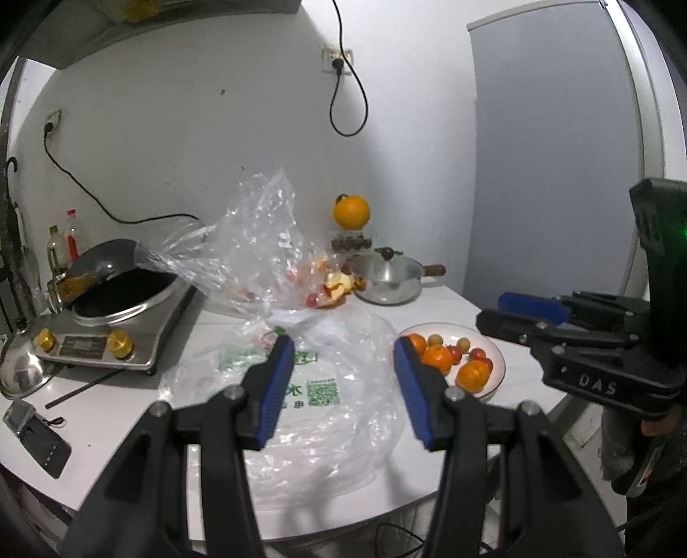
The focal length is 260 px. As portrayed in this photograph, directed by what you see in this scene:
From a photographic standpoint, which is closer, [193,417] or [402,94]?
[193,417]

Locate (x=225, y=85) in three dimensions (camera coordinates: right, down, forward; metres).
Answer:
(-0.326, -0.540, 0.539)

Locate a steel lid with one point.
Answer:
[22, 374]

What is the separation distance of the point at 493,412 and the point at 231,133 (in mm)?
779

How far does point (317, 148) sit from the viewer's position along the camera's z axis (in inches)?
27.23

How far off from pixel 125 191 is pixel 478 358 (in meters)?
0.942

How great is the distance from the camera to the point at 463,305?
1.801 ft

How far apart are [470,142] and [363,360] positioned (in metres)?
0.914

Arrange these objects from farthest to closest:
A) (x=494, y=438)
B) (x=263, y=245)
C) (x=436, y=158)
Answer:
(x=436, y=158), (x=263, y=245), (x=494, y=438)

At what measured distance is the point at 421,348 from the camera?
14.41 inches

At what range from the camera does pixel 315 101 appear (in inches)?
25.03

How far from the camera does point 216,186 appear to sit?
2.115 feet

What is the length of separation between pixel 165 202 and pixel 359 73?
69.7 cm

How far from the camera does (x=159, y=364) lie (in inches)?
13.84

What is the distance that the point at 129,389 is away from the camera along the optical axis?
28.6cm

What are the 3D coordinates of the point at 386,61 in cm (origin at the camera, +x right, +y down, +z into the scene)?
(14.6, -70.4, 63.2)

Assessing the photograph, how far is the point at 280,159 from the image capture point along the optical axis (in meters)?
0.673

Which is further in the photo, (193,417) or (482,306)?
(482,306)
